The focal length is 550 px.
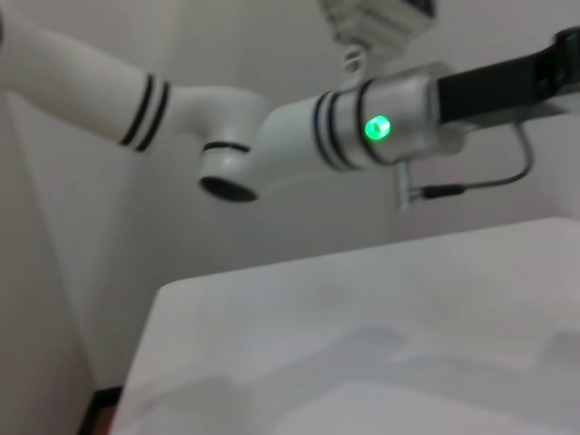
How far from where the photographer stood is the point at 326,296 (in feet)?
2.062

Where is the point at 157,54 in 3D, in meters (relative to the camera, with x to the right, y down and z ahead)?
(-0.266, -0.315, 1.059)

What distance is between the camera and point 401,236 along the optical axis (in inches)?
46.65

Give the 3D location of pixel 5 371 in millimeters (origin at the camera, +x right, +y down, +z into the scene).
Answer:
(-616, 324, 1175)

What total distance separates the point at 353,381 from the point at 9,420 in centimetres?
104.3

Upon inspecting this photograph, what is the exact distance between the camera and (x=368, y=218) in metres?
1.184

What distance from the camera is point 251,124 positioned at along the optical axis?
0.421 meters

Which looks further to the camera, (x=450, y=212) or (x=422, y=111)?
(x=450, y=212)

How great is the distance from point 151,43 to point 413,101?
2.746 feet

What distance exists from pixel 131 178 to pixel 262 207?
0.286 metres

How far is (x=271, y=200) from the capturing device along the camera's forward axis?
3.895 ft

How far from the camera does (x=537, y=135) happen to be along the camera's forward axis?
79.2cm

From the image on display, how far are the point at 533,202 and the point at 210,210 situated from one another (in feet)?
2.152

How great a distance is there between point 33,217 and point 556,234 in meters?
1.057

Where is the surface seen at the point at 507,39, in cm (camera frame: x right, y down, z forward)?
(29.8, -25.3, 78.0)

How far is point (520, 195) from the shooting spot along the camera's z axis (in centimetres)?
86.1

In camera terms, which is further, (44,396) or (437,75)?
(44,396)

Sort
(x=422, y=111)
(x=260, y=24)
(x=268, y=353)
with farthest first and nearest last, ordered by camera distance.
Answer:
(x=260, y=24) → (x=268, y=353) → (x=422, y=111)

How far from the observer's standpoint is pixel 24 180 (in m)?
1.199

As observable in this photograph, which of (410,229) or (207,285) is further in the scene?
(410,229)

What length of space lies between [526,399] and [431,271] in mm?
261

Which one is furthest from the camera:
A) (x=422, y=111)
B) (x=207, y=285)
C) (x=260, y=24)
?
(x=260, y=24)

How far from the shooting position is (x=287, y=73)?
1.057 m
